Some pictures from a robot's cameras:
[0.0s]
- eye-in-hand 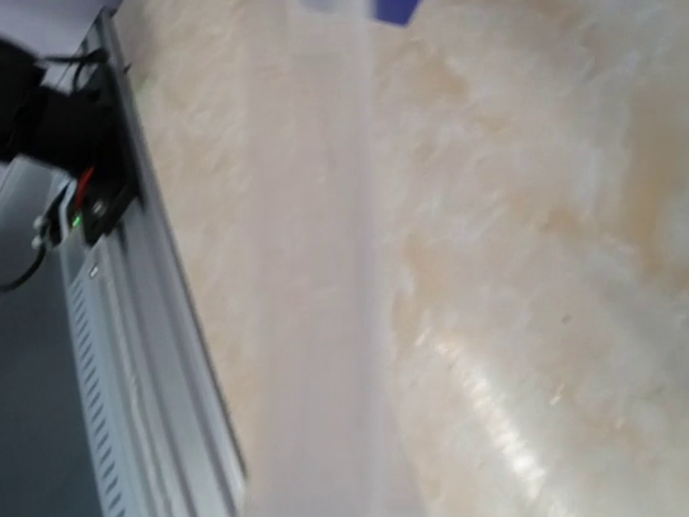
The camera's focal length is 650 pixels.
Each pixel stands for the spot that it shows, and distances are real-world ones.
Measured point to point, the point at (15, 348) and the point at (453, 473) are 19 inches apart.
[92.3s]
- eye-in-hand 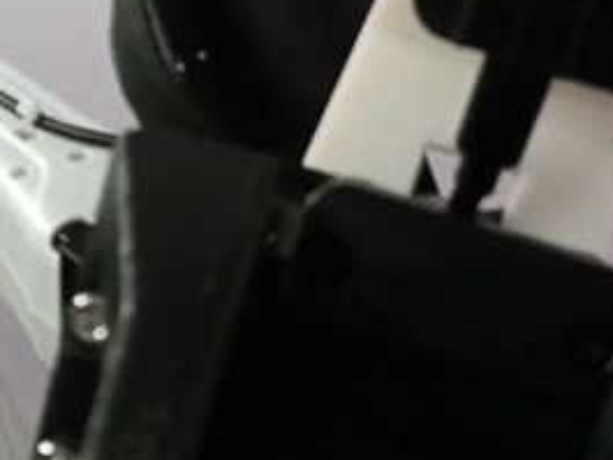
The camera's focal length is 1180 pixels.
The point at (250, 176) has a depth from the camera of 6 inches.
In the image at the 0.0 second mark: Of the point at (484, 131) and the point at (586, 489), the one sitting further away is the point at (484, 131).
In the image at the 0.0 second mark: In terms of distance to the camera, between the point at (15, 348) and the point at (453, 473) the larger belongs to the point at (15, 348).
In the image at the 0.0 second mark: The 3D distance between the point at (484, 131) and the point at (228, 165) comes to 7 inches.
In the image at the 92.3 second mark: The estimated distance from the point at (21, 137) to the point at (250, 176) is 9 inches.
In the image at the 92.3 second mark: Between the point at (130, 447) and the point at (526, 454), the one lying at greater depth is the point at (526, 454).
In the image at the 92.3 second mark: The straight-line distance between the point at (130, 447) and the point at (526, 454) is 3 inches.
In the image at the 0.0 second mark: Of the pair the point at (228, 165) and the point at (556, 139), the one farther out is the point at (228, 165).
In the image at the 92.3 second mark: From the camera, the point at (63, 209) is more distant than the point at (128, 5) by 3 inches.
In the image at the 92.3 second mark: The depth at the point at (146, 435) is 4 inches.
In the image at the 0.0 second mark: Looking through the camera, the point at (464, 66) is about 11 inches away.
